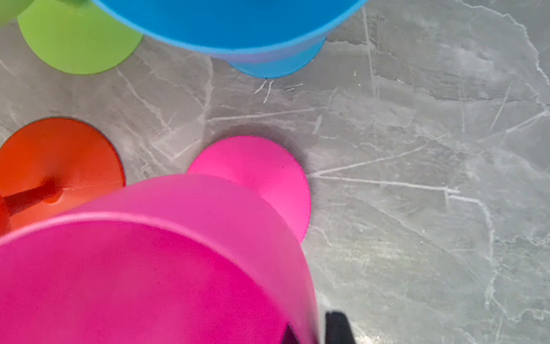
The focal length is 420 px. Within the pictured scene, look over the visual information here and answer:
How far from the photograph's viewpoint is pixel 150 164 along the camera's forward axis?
255mm

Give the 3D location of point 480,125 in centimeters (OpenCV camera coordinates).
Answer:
(12.6, -2.7, 24.4)

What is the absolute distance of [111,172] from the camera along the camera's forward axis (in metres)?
0.25

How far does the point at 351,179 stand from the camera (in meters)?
0.25

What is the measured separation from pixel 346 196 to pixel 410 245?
0.05 meters

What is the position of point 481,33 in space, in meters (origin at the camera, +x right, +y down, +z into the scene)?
(0.127, -0.079, 0.235)

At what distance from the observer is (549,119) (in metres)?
0.24

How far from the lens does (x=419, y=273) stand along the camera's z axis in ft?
0.85

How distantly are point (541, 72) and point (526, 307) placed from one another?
13.5cm

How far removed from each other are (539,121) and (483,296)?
10.6 centimetres

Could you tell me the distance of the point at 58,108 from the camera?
0.827 feet

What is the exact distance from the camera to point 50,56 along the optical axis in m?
0.25

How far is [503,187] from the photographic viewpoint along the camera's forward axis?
0.815 feet

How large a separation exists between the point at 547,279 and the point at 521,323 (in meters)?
0.03

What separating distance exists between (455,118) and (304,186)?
99 millimetres

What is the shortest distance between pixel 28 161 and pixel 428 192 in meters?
0.23

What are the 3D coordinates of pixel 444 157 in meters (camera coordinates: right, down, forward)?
(0.103, -0.009, 0.247)

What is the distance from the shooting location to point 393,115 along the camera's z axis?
0.803 ft
